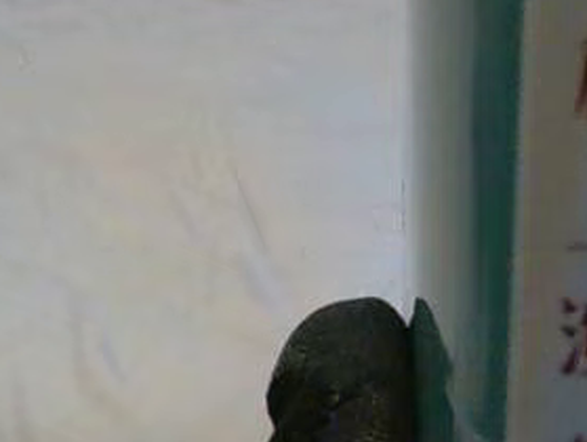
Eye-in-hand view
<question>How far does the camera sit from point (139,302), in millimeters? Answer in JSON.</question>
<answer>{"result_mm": 456}</answer>
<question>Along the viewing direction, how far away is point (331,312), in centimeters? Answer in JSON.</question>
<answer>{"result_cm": 9.1}</answer>
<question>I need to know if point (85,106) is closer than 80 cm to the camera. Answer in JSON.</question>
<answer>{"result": true}</answer>
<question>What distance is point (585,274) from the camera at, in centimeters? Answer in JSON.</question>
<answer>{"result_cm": 5.2}</answer>
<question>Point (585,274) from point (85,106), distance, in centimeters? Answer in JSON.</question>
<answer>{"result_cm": 63.1}</answer>
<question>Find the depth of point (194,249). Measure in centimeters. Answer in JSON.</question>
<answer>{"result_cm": 49.0}</answer>
